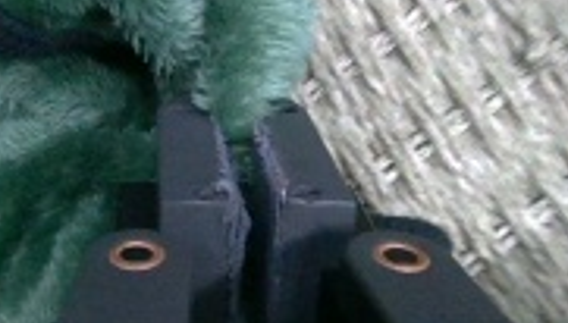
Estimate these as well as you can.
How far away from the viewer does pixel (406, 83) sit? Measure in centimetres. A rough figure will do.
~18 centimetres
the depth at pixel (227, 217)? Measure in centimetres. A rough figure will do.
~8 centimetres
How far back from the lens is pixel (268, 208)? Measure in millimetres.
~85 millimetres
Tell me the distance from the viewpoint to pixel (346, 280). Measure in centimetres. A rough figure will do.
~7 centimetres
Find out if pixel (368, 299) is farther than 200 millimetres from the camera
No
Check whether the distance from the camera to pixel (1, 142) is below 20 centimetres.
Yes
